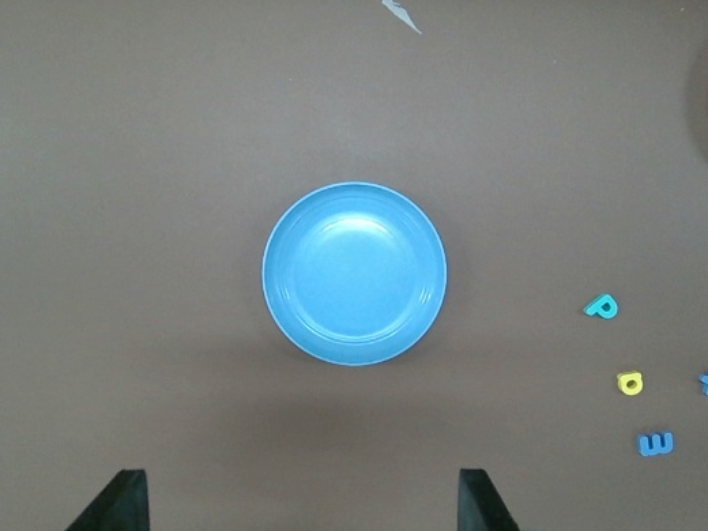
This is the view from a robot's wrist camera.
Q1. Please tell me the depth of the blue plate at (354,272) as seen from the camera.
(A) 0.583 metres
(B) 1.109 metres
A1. (A) 0.583 metres

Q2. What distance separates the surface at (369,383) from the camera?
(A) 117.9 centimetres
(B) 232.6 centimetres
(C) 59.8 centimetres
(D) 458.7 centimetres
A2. (C) 59.8 centimetres

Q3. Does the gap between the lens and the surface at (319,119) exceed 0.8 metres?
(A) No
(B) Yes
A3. (A) No

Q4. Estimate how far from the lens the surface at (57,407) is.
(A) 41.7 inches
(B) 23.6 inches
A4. (B) 23.6 inches

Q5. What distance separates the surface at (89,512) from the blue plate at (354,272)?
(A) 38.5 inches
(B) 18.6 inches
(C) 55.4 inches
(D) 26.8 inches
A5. (B) 18.6 inches

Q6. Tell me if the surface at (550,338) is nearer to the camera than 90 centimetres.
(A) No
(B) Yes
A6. (B) Yes

